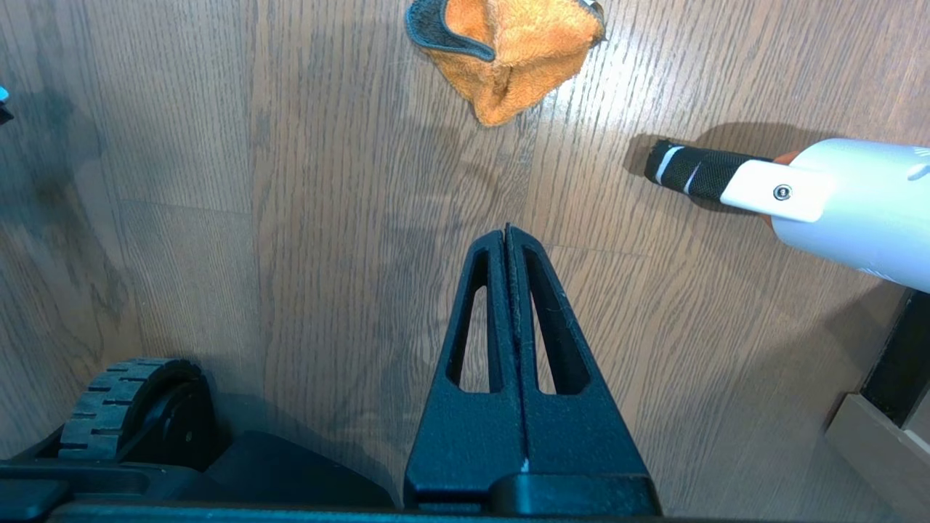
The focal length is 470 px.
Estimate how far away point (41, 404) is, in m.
0.532
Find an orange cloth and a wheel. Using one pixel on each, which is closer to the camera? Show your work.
Orange cloth: pixel (508, 46), depth ≈ 32.1 cm
Wheel: pixel (120, 396), depth ≈ 40.0 cm
Depths: 32.1 < 40.0
Answer: orange cloth
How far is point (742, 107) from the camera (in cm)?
39.3
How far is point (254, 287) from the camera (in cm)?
46.6
